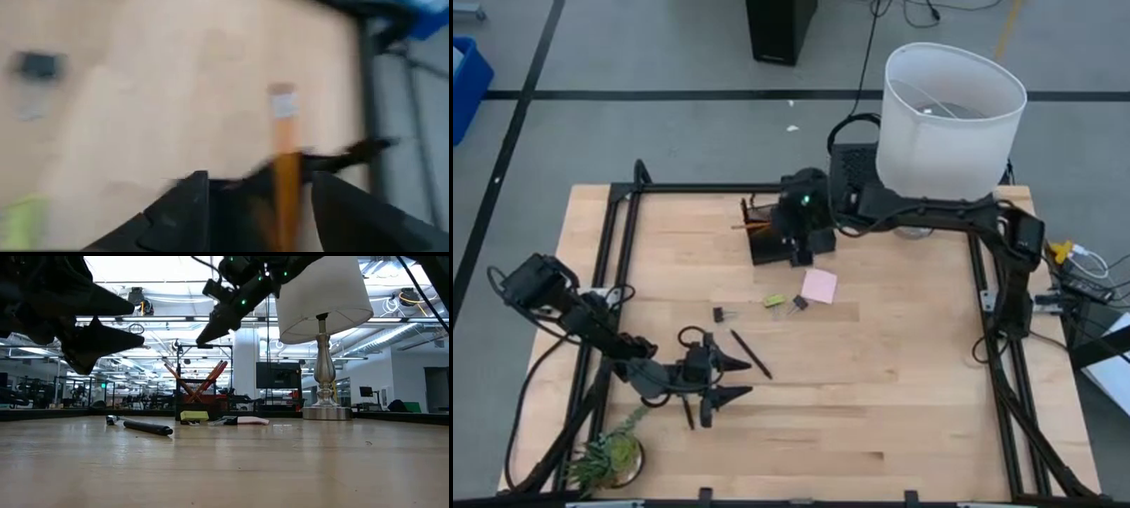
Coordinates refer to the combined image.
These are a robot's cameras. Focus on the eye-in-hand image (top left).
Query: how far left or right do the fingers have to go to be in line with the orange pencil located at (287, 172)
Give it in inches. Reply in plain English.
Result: In the left-right direction, the orange pencil located at (287, 172) is displaced from the claw by 1.1 inches to the right.
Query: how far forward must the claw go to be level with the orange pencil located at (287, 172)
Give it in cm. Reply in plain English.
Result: Looking down the gripper's axis, the fingertips are behind the orange pencil located at (287, 172) by 10.0 centimeters.
